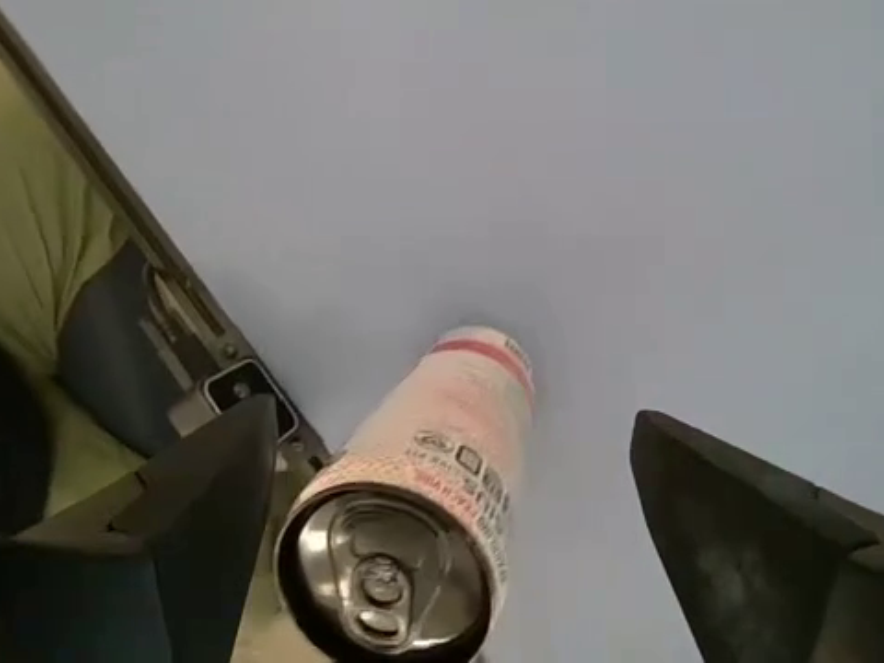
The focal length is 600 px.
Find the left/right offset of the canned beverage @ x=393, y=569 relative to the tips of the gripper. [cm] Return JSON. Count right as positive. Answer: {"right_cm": -1.4}
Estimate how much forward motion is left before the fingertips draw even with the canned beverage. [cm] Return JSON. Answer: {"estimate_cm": 1.2}
